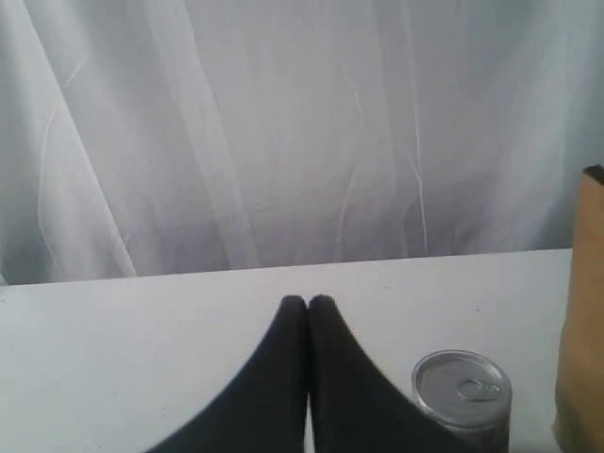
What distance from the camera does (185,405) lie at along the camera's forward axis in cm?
53.3

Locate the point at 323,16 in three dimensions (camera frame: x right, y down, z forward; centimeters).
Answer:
(3.2, -26.9, 66.8)

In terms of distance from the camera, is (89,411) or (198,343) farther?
(198,343)

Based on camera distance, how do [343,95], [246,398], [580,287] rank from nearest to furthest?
[246,398] → [580,287] → [343,95]

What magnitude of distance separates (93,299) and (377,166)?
1.673ft

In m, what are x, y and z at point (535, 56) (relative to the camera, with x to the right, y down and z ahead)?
(0.332, -0.211, 0.665)

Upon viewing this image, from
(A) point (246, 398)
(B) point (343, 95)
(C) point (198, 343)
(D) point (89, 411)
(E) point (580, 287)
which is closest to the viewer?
(A) point (246, 398)

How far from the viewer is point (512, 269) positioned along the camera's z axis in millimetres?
670

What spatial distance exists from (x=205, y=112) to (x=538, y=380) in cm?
58.9

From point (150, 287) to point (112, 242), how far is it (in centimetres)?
17.8

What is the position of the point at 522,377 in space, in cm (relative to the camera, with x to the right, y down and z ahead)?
(23.7, 18.4, 50.3)

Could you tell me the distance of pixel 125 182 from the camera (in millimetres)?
831

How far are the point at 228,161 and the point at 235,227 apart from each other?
130 millimetres

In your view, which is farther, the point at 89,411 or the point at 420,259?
the point at 420,259

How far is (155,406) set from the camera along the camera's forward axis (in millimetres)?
538

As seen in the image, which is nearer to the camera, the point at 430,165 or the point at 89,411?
the point at 89,411

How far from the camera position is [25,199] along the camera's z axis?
0.87 metres

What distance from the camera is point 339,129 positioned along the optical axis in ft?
2.45

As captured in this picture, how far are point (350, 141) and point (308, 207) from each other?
14.2cm

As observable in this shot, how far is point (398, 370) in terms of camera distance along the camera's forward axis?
0.54m

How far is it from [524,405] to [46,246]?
84.8cm

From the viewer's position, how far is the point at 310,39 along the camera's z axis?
2.245 feet

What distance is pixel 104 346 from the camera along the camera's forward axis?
25.42 inches
